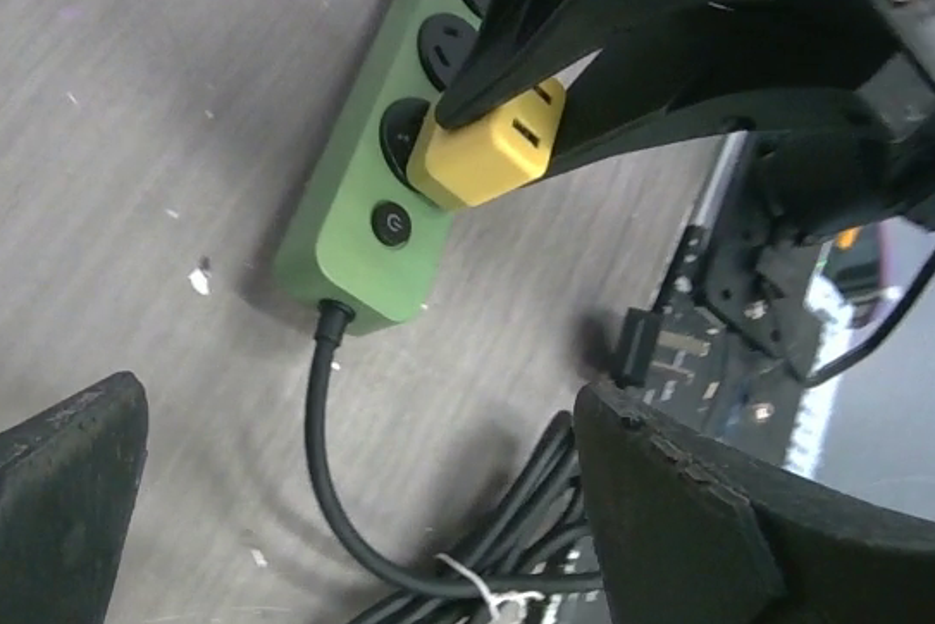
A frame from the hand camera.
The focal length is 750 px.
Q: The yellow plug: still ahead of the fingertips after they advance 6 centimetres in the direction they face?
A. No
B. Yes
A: B
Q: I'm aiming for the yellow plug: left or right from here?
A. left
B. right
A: B
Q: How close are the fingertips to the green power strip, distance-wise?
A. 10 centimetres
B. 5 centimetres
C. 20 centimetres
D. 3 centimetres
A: A
